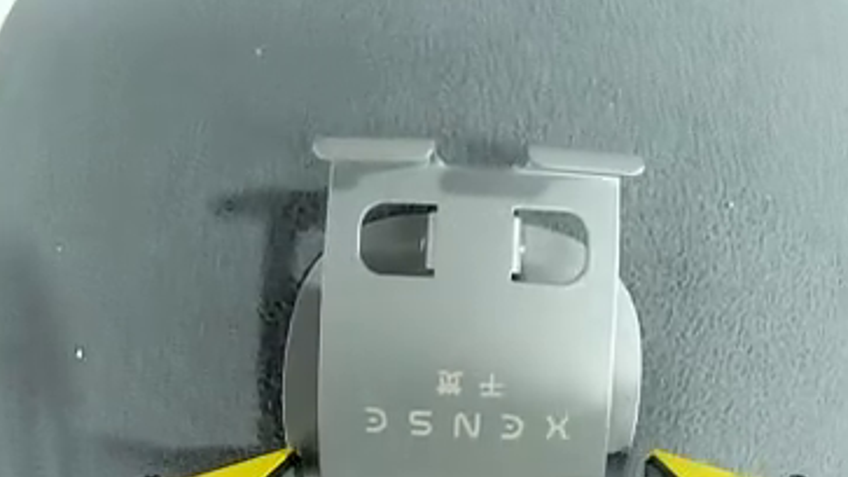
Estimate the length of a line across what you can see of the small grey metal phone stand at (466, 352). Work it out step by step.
Physical size ~ 8.3 cm
Endpoints: (288, 342), (640, 362)
Apparent size = sqrt((640 - 288)**2 + (362 - 342)**2) = 353 px
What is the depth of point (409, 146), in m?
0.081
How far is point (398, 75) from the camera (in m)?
0.113
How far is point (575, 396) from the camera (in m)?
0.094
